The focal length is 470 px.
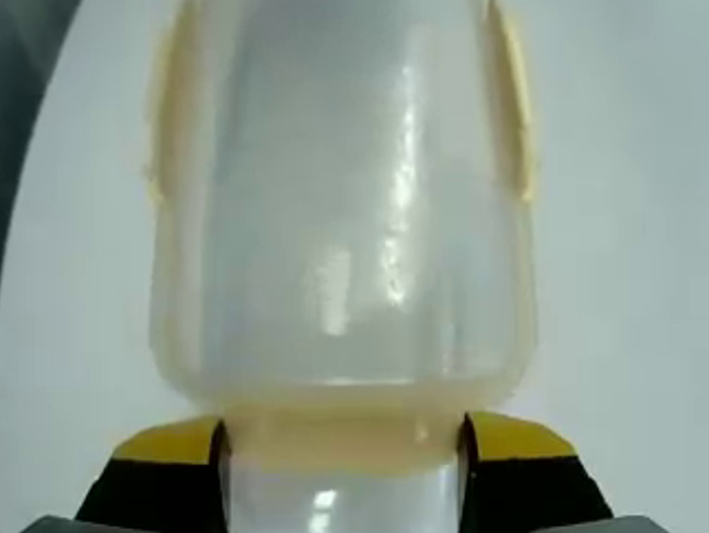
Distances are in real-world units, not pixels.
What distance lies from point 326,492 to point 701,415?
0.760 ft

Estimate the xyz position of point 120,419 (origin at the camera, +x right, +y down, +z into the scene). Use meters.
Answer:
(-0.115, 0.081, 0.204)

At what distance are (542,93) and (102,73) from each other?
0.271 m

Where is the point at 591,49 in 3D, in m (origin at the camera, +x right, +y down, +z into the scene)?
(0.166, -0.143, 0.266)

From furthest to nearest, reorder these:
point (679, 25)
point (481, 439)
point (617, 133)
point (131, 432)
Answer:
point (679, 25) > point (617, 133) > point (131, 432) > point (481, 439)

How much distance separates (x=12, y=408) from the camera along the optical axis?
198 mm

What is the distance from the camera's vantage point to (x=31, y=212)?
0.713ft

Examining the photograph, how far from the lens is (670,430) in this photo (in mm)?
223

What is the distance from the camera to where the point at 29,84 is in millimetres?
256

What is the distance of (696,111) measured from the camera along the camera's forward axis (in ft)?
0.875

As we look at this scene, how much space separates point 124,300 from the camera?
215 mm

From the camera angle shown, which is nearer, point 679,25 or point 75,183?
point 75,183

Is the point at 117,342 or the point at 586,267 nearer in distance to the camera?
the point at 117,342

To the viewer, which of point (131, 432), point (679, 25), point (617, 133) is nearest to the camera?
point (131, 432)

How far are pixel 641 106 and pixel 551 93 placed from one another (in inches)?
2.97

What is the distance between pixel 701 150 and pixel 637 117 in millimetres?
63

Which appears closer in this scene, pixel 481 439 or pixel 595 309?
pixel 481 439

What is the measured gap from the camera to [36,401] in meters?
0.201

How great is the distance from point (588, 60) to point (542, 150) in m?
0.088

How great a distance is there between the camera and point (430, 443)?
112 millimetres

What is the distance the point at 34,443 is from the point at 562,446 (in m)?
0.247

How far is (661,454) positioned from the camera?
8.68 inches

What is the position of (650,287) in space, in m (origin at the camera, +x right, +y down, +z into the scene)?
(0.175, 0.019, 0.238)
